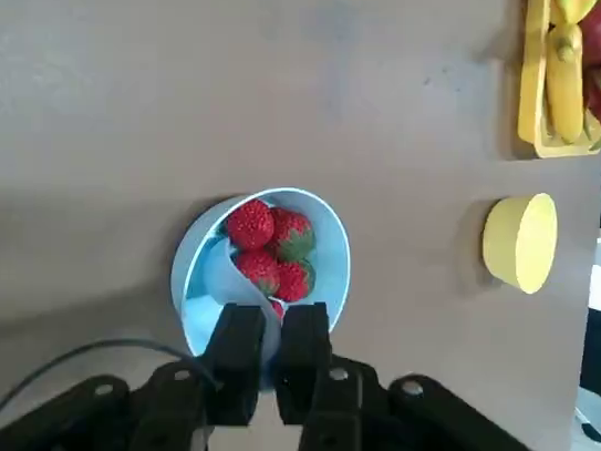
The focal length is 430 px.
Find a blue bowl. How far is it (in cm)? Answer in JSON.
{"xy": [199, 311], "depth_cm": 23.6}
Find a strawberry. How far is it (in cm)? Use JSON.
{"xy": [292, 241], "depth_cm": 27.2}
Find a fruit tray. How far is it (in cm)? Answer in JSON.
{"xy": [536, 130], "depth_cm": 50.5}
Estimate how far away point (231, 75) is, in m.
0.27
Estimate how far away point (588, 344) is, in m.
1.29
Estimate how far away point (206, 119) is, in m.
0.26
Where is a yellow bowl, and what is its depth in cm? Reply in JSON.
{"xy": [521, 224], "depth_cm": 46.4}
